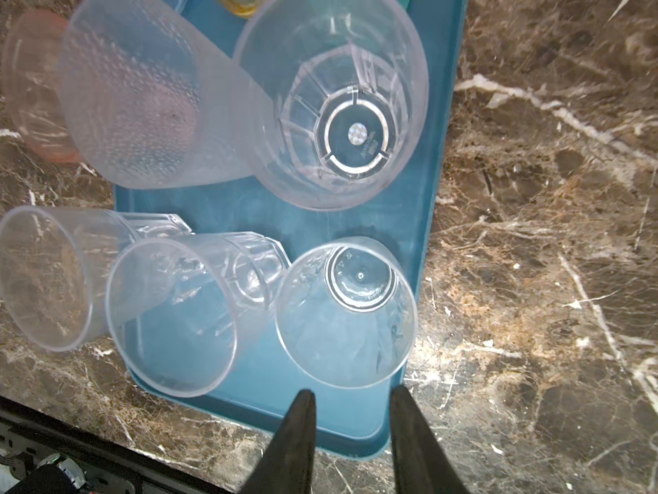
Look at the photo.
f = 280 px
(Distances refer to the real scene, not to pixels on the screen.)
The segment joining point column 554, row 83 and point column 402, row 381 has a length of 21.8 cm.
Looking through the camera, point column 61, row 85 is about 13.8 cm away.
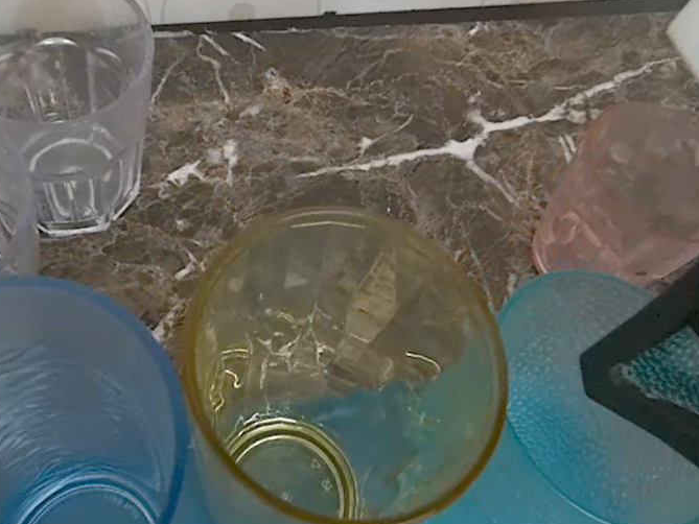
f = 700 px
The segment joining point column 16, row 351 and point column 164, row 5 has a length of 30.5 cm.
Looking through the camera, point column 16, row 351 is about 17.9 cm away.
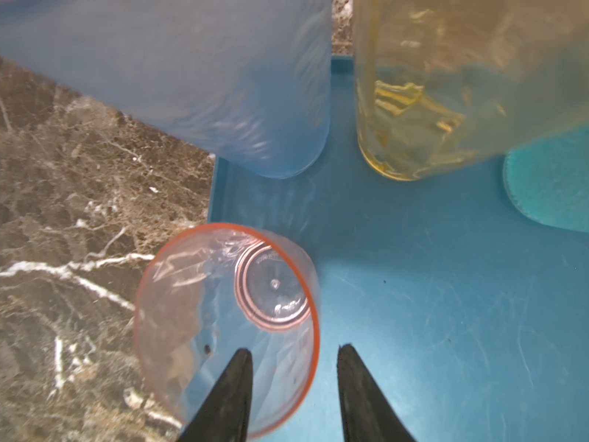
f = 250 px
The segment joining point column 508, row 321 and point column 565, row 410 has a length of 5.4 cm.
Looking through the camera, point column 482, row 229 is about 14.7 cm away.
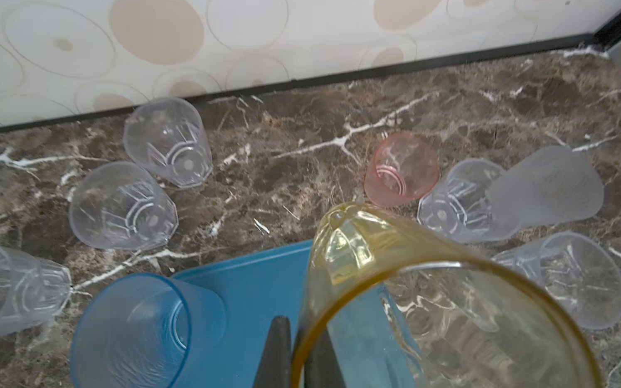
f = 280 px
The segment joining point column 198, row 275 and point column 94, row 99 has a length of 29.6 cm.
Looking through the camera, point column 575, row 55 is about 49.0 cm away.
